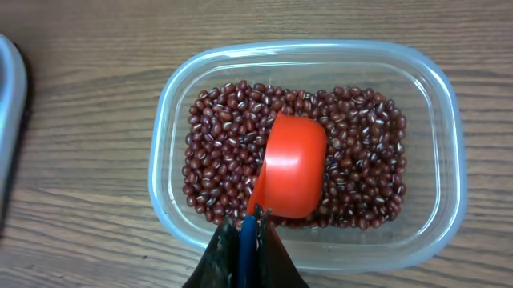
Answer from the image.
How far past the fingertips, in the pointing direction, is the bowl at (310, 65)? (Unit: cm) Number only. 8.5
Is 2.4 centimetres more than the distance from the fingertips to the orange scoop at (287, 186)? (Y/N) N
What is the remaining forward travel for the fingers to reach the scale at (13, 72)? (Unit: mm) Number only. 177
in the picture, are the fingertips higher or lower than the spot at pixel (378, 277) higher
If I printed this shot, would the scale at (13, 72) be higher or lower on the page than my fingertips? higher
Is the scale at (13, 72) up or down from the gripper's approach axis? up
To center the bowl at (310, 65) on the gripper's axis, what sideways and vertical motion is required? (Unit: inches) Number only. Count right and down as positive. (+1.3, -1.9)
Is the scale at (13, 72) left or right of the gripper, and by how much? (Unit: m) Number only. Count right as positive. -0.230
